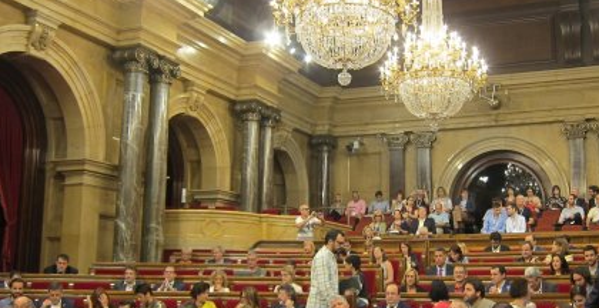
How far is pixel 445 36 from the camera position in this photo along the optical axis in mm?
11291

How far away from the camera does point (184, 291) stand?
8737 millimetres

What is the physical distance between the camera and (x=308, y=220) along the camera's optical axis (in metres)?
12.7

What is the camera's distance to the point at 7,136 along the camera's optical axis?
486 inches

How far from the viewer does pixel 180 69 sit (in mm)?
14354

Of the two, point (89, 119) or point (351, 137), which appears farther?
point (351, 137)

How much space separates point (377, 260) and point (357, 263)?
4.39ft

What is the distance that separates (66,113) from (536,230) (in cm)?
802

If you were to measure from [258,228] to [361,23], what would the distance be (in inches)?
265

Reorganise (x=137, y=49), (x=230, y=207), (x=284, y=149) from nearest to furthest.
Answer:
(x=137, y=49) → (x=230, y=207) → (x=284, y=149)

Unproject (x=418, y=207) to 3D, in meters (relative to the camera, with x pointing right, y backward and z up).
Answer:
(2.11, -13.71, -0.95)

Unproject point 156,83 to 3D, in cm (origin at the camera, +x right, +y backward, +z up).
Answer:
(-242, -1344, 120)

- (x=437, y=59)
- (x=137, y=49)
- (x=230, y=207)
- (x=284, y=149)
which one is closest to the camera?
(x=437, y=59)

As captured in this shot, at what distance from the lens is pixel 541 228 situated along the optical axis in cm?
1338

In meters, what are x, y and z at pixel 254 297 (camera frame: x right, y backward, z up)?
(-0.39, -6.82, -1.24)

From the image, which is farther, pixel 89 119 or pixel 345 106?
pixel 345 106

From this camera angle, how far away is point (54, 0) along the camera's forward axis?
39.1 feet

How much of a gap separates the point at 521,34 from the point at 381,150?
14.3ft

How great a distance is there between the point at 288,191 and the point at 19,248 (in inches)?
317

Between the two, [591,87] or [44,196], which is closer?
[44,196]

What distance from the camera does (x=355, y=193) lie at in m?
17.8

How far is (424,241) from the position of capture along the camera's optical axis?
1142cm

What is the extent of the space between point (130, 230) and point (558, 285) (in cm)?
732
